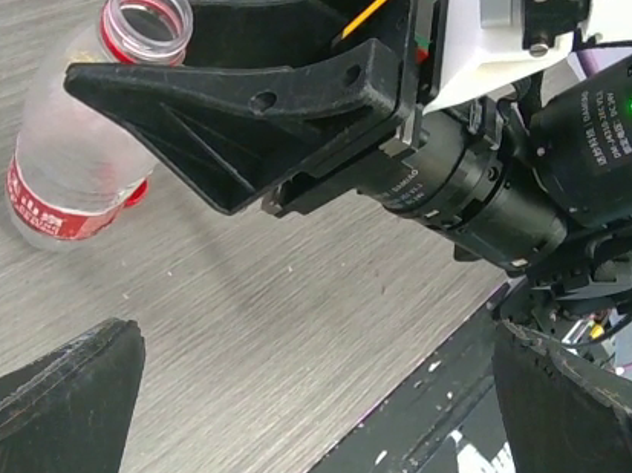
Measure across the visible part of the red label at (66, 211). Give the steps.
Actual span ≈ 5.5 cm
Edges: (6, 186), (103, 227)
Span in pixels = √((103 − 6)² + (227 − 186)²) = 105 px
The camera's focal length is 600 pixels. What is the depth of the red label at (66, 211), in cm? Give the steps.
Depth = focal length × actual span / span in pixels = 600 × 5.5 / 105 = 31.4 cm
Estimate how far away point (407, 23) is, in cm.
19.3
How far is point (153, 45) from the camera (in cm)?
21.3
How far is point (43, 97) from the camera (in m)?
0.241
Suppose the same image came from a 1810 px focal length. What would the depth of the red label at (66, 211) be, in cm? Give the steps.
Depth = focal length × actual span / span in pixels = 1810 × 5.5 / 105 = 94.8 cm
